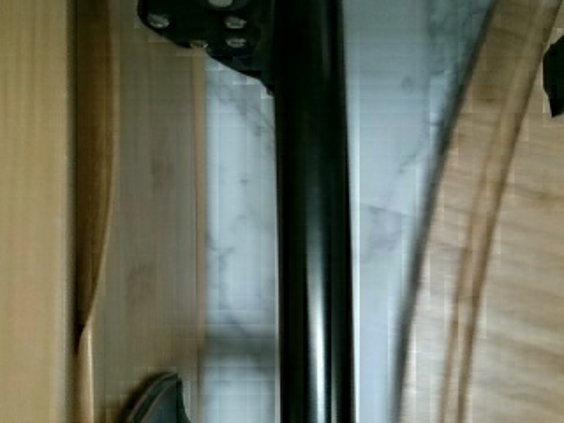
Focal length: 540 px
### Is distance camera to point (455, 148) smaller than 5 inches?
No

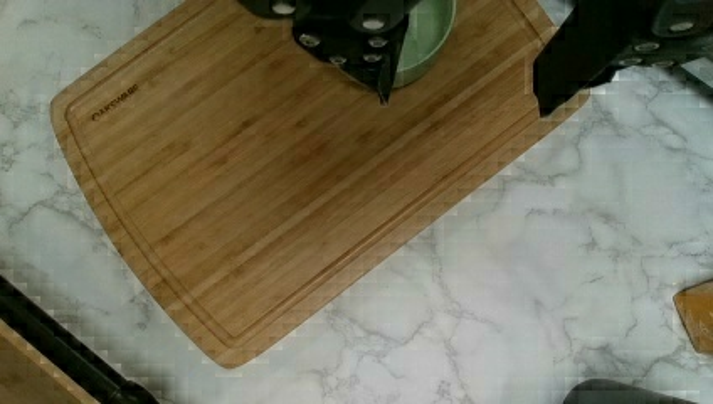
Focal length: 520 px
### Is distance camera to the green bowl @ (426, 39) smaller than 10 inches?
No

